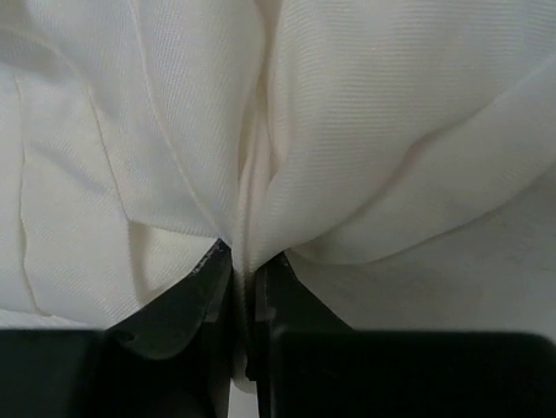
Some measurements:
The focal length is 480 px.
Question: Depth reading at the point at column 23, row 201?
Answer: It's roughly 17.9 cm from the lens.

Question: What distance is the point at column 224, row 262 from the camera at?
Answer: Around 12.2 cm.

Question: How long would a straight line from the point at column 377, row 134 to the point at column 516, row 387 be?
Answer: 9.4 cm

Question: How much is the distance from the point at column 7, row 169 to the point at column 224, row 262?
Answer: ~11.3 cm

Question: Of the point at column 377, row 134 and the point at column 7, row 169, is the latter farther from the camera? Reply YES or NO.
Answer: YES

Question: Work out how far the point at column 516, row 387 is from the camera's viewpoint.
Answer: The depth is 3.4 cm.

Question: With the point at column 418, row 199 as zero, what's the depth of the point at column 120, row 146?
Answer: Estimated 2.8 cm.

Question: Tell me how far it is between the point at column 120, row 146 and the point at column 23, row 201.
Answer: Around 5.1 cm, point to point.

